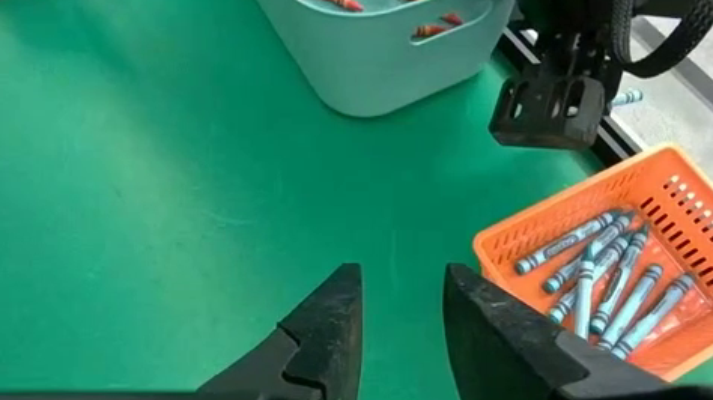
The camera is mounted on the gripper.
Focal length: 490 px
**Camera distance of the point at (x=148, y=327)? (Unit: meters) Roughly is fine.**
Looks like 0.32 m.

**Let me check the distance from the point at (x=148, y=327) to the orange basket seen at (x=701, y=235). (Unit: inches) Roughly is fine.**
Just about 14 in.

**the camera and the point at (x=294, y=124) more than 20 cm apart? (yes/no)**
yes

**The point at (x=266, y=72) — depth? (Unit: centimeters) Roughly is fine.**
I'd say 42 cm.

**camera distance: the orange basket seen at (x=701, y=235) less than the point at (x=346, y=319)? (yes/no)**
no

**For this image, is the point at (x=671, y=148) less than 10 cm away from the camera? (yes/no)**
no

